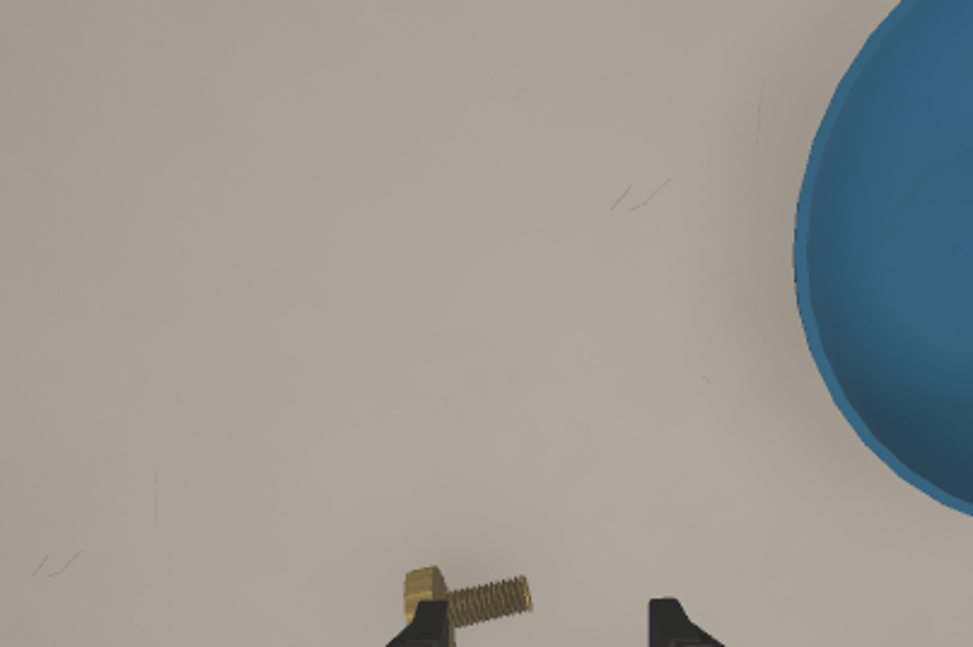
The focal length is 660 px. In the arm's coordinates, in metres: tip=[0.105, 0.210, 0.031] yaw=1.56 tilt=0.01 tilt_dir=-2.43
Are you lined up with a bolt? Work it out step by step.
Bolt: pixel (469, 602)
Going straight down, the gripper lands at: (540, 547)
Gap right in the picture ≈ -0.022 m
Gap up in the picture ≈ -0.011 m
Picture right, in the arm's axes = (cos(yaw), sin(yaw)) = (cos(1.56), sin(1.56)) = (0.011, 1.000)
Picture up, in the arm's axes = (-sin(yaw), cos(yaw)) = (-1.000, 0.011)
Move = gap right · picture right + gap up · picture up = -0.022 · (0.011, 1.000) + (-0.011) · (-1.000, 0.011) = (0.011, -0.022) m
Goal = tip + move = (0.105, 0.210) + (0.011, -0.022) = (0.116, 0.188) m
Distance to move = √(0.011² + (-0.022)²) = 0.025 m
Lined up (within 0.02 m)? 0.025 ≥ 0.02, so no
